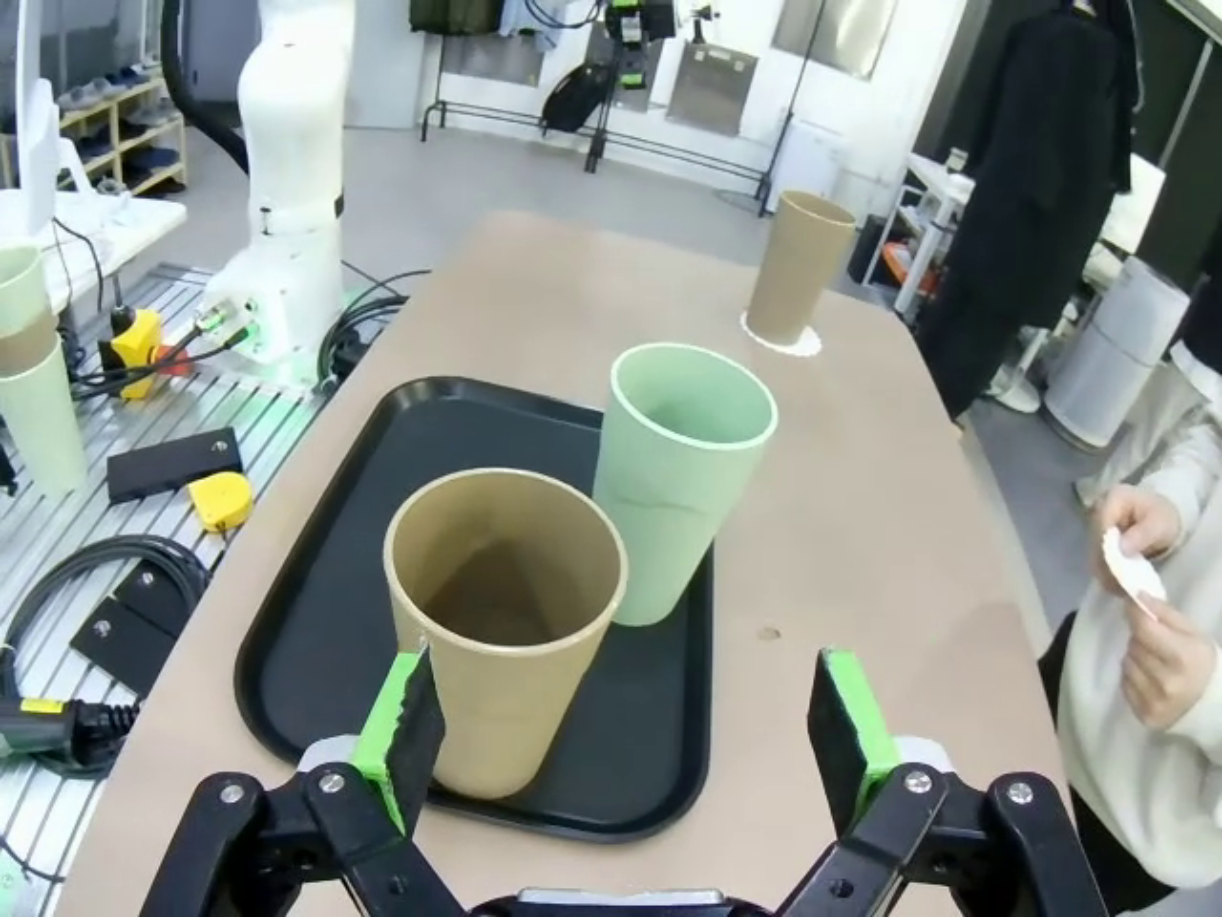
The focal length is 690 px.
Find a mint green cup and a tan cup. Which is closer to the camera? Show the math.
Mint green cup: pixel (690, 463), depth ≈ 31.6 cm
Tan cup: pixel (812, 230), depth ≈ 64.1 cm
Compare the depths: 31.6 < 64.1
Answer: mint green cup
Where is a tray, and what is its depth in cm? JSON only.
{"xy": [625, 768], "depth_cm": 35.0}
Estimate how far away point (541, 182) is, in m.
3.361
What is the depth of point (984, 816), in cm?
8.7
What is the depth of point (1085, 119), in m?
1.437
